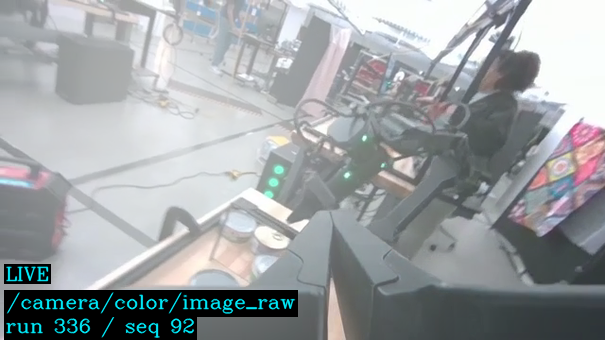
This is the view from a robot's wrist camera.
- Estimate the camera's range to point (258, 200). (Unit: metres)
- Approximately 0.91 metres.
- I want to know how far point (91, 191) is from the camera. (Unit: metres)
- Somewhere near 1.95 metres.
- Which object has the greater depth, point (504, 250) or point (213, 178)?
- Point (504, 250), I'd say.
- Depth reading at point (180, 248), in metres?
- That's 0.63 metres.
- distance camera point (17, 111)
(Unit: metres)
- 2.39 metres.
